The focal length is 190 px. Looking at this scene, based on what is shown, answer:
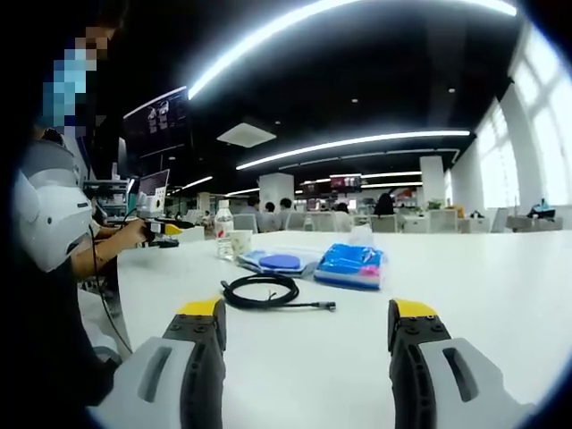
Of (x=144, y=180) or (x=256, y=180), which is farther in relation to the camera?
(x=256, y=180)

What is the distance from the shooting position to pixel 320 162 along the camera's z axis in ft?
16.486

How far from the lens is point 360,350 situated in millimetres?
150

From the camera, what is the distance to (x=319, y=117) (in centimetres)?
323.4

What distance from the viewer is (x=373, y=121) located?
3262mm

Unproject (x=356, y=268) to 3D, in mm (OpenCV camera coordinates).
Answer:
(105, 96, 341)

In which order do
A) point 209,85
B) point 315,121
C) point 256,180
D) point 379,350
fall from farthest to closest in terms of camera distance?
1. point 256,180
2. point 315,121
3. point 209,85
4. point 379,350

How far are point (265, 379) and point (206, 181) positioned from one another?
220.81 inches

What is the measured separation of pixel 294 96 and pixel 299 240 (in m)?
2.624

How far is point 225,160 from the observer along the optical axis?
493.7 cm

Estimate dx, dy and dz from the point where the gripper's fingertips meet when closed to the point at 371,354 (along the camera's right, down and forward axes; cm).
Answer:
(5.8, 7.8, 1.4)

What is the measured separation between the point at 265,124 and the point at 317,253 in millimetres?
3393

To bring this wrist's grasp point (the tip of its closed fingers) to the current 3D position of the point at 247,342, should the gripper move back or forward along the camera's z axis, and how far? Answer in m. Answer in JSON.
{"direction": "forward", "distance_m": 0.040}

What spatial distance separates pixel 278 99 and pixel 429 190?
4.272 meters

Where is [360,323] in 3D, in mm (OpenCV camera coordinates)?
(75, 132, 204)

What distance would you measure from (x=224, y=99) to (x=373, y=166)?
400.7cm

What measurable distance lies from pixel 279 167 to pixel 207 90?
310.6 cm

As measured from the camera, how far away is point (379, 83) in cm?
212.4

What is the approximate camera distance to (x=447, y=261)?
415 millimetres

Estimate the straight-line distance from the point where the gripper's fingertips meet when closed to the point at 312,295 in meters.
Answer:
0.194

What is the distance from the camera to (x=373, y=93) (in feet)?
7.845

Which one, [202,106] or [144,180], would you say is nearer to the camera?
[144,180]

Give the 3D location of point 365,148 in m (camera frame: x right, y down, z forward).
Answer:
(1.653, -1.765, 4.469)

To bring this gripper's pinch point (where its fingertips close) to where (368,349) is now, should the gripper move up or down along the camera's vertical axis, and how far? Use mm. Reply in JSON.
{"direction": "down", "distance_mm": 78}

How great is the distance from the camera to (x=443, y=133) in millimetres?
3014

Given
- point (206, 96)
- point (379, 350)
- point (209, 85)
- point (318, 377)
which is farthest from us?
point (206, 96)

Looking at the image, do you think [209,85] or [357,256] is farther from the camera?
[209,85]
